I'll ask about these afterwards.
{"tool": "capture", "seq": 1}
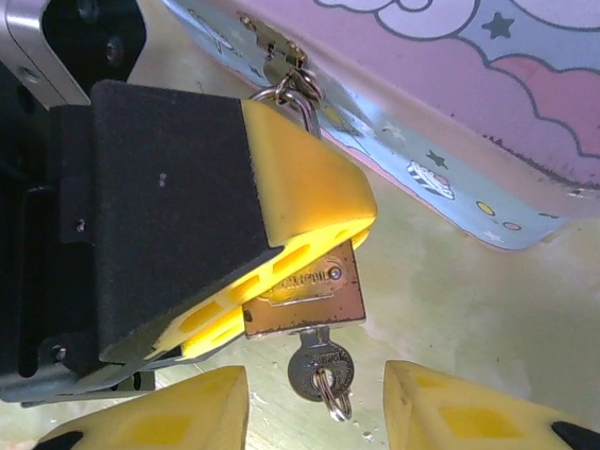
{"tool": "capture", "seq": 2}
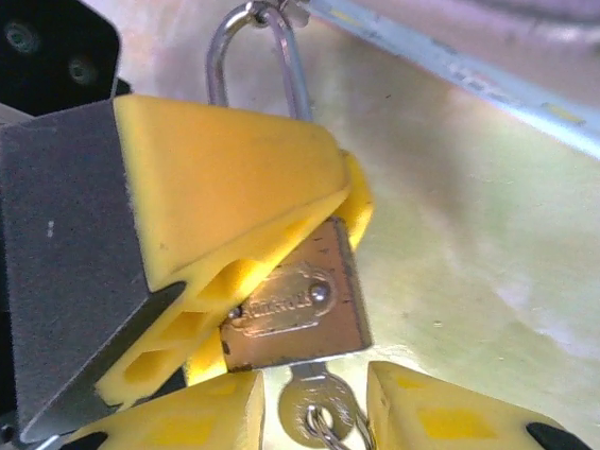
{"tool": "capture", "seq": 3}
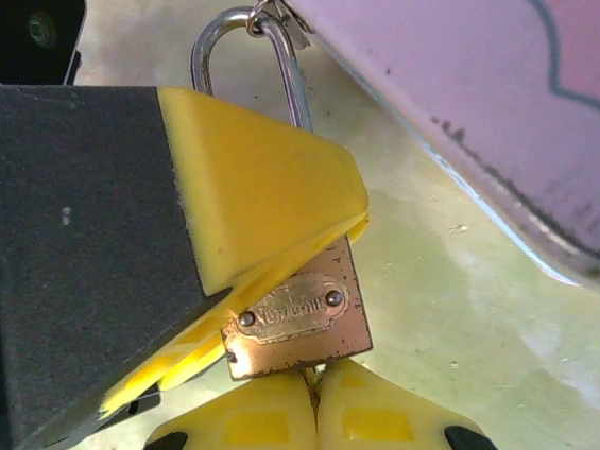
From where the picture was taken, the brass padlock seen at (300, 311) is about 8.0 cm away.
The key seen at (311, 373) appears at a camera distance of 8.4 cm.
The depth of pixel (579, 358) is 9.0 cm.
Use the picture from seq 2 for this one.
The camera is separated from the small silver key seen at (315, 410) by 8.4 cm.
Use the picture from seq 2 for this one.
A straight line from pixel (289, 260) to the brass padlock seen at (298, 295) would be 0.7 cm long.
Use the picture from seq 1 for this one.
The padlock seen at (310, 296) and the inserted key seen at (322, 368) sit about 1.8 cm from each other.
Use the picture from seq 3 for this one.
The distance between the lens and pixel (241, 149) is 6.9 cm.
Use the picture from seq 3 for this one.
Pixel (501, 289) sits 10.0 cm from the camera.
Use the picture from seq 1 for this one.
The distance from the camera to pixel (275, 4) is 9.6 cm.
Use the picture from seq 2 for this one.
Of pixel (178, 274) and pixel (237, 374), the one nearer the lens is pixel (178, 274).
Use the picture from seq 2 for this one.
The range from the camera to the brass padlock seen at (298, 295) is 7.7 cm.
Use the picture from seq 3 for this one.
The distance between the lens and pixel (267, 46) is 14.7 cm.
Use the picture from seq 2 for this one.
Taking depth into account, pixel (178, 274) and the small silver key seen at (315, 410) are 4.3 cm apart.
